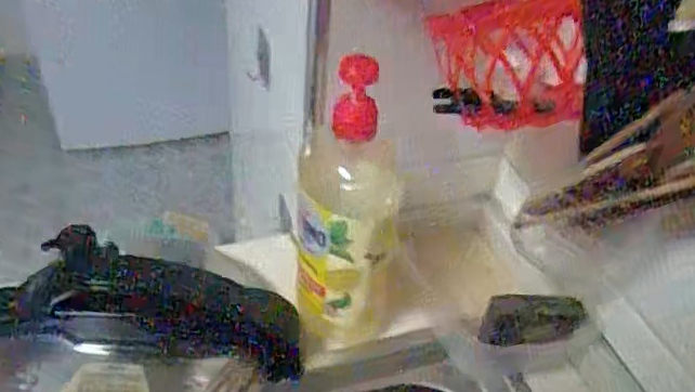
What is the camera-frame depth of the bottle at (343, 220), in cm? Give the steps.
Edge pixels: (348, 54), (348, 345)
Actual span parallel to the image plane ≈ 24.3 cm
Span in the image = 345 - 54 = 291 px
Focal length ≈ 630 px
Distance = focal length * actual span / span in the image = 630 * 24.3 / 291 = 52.6 cm
